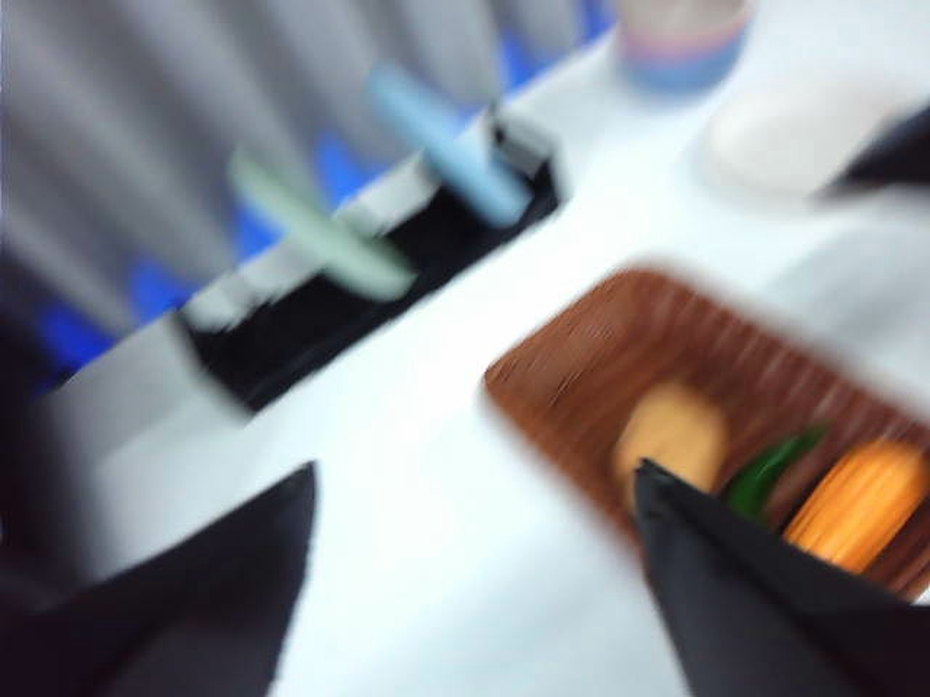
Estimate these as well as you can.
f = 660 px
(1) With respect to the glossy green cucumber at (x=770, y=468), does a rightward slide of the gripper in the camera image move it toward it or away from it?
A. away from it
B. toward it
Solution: B
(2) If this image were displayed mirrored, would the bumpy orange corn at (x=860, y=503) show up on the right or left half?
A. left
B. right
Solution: A
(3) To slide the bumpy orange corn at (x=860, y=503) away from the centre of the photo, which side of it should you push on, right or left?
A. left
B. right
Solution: A
